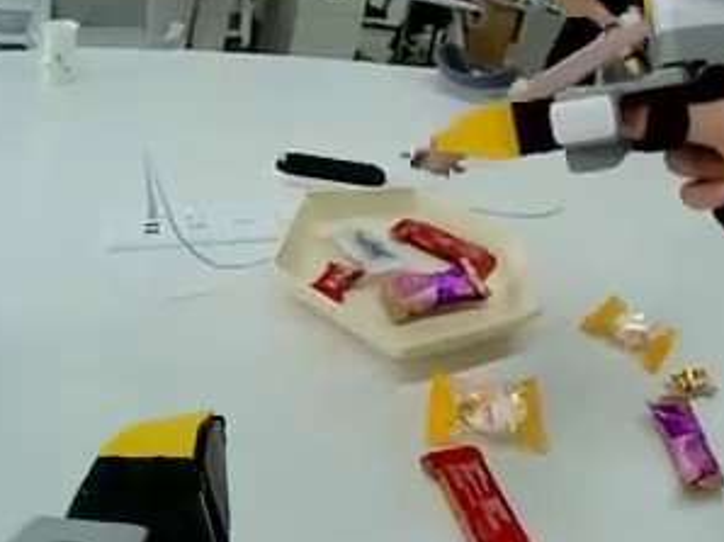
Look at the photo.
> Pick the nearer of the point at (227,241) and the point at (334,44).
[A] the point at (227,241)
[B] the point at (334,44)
A
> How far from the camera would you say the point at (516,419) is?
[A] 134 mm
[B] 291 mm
B
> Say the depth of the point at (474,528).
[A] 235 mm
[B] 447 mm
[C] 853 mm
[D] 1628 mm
A
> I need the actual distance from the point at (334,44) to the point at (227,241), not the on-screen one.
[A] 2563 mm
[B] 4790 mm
A
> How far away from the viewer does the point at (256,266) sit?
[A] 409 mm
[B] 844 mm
A
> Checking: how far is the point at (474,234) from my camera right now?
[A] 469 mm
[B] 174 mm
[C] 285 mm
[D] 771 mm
A
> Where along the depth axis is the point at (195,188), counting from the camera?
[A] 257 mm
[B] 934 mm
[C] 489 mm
C
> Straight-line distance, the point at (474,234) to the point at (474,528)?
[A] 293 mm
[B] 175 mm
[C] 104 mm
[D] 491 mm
A
